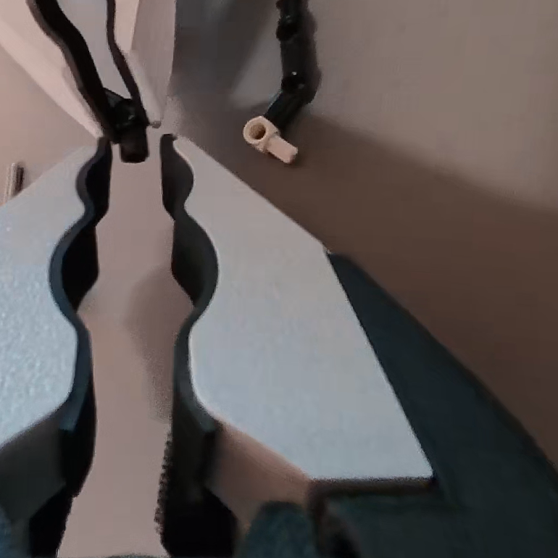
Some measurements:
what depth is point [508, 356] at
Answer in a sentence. Point [508, 356] sits about 145 millimeters away.
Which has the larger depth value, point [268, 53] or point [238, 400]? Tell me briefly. Point [268, 53], I'd say.
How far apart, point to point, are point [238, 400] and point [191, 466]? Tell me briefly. About 12 millimeters.
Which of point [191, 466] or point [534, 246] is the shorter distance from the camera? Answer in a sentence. Point [191, 466] is closer.
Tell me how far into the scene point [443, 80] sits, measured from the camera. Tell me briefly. About 155 millimeters from the camera.
